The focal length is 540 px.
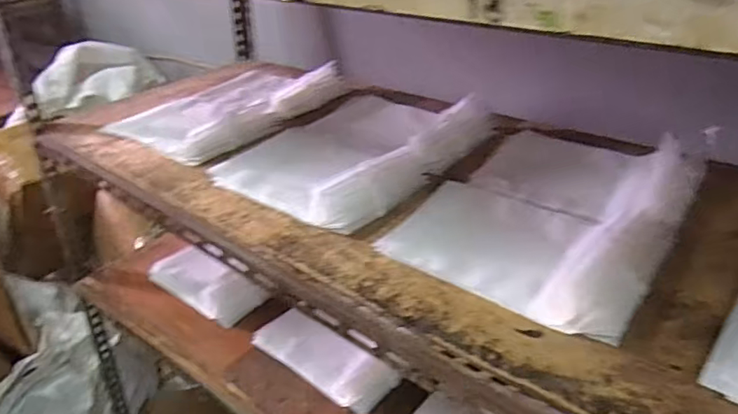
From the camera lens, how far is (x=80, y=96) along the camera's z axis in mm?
1649

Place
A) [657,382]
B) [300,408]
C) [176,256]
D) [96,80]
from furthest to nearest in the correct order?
[96,80]
[176,256]
[300,408]
[657,382]

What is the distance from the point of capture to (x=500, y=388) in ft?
1.482

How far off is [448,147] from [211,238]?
0.354 metres

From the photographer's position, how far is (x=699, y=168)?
2.233ft

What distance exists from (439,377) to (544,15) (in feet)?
1.045

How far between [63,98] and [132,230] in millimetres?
554

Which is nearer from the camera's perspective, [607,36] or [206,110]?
[607,36]

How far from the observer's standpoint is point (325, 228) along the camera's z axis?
65.3 cm

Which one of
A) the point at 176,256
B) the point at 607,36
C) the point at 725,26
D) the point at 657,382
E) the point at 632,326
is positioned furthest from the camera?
the point at 176,256

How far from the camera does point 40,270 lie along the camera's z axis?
1693mm

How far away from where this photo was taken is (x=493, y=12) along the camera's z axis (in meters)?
0.312

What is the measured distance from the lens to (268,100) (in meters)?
0.963

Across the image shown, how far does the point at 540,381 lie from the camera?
44.9 centimetres

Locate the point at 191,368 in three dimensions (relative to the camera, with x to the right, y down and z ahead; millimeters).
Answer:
(-297, 270, 911)

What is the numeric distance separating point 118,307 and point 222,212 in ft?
1.634

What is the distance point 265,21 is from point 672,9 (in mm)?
1222

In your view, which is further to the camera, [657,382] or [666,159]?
[666,159]

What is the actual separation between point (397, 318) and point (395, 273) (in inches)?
2.60

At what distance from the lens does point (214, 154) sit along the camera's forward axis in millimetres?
850

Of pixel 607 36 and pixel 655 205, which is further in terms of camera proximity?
pixel 655 205

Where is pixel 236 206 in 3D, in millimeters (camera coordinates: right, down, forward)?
(-178, 0, 730)

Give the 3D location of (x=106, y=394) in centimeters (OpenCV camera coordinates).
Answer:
(-62.3, 44.6, 129.0)
